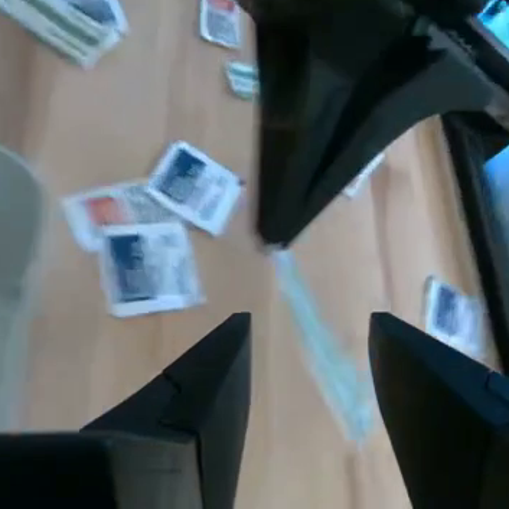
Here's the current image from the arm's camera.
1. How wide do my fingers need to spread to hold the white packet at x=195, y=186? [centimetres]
About 5.1 centimetres across.
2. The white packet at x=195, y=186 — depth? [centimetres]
About 28.3 centimetres.
